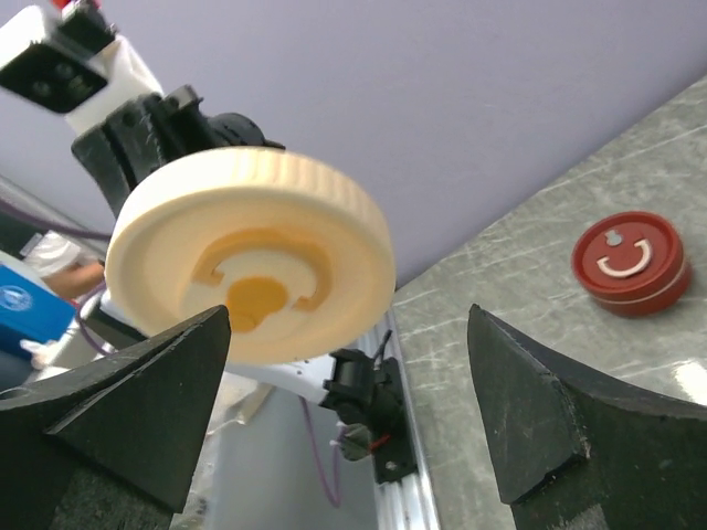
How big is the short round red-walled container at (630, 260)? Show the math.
Real size ≈ 12.6 cm
Opposite edges: (612, 215), (648, 313)
Size in the image = √((648 − 612)² + (313 − 215)²) = 104 px
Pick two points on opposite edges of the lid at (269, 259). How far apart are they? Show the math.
Real size ≈ 11.2 cm
Opposite edges: (120, 214), (392, 297)
Size in the image = √((392 − 120)² + (297 − 214)²) = 284 px
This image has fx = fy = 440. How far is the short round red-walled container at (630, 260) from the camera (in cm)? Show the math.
Depth = focal length × real size ÷ size in the image = 440 × 12.6 ÷ 104 = 53.3 cm
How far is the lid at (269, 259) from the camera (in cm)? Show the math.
Depth = focal length × real size ÷ size in the image = 440 × 11.2 ÷ 284 = 17.4 cm
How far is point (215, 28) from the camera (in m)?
0.60
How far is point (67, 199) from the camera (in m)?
0.72
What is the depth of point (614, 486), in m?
0.06
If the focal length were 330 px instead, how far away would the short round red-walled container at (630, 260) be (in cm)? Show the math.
Depth = focal length × real size ÷ size in the image = 330 × 12.6 ÷ 104 = 40.0 cm
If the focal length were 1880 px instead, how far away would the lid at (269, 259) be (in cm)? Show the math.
Depth = focal length × real size ÷ size in the image = 1880 × 11.2 ÷ 284 = 74.1 cm
